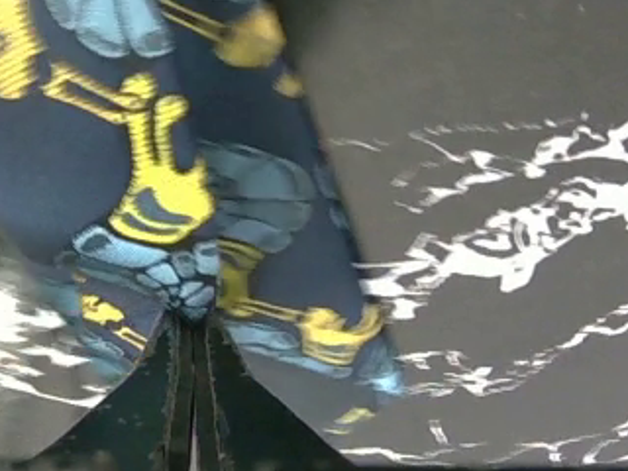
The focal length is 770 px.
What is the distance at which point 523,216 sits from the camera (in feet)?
0.540

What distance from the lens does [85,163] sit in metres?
0.123

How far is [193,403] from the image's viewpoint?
98 mm

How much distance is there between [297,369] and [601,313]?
0.237 ft

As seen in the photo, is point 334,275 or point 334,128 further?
point 334,275

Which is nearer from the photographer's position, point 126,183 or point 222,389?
point 222,389

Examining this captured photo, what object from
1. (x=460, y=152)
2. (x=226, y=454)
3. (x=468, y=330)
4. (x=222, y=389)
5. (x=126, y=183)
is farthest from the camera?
(x=468, y=330)

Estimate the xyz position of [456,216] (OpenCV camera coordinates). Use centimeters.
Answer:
(2.9, -0.4, 16.4)

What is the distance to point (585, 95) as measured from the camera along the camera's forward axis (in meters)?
0.142

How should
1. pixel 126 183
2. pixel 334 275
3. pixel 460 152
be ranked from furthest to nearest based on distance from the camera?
pixel 334 275 → pixel 460 152 → pixel 126 183

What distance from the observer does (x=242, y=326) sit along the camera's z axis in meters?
0.177

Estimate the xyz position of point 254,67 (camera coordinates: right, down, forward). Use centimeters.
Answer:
(-1.0, -2.9, 13.0)

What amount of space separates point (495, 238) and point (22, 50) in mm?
105

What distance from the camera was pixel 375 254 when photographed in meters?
0.173

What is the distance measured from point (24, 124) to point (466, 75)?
7.6cm

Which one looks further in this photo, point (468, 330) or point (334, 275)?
point (468, 330)

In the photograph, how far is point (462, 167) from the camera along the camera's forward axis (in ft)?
0.506

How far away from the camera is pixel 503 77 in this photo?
0.138 m

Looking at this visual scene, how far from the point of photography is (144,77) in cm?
11.5

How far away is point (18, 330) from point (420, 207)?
0.109 metres

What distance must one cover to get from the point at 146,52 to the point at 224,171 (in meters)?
0.037

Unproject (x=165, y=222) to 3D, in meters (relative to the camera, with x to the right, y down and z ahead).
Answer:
(-0.026, -0.002, 0.132)

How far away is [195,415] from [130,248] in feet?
0.160
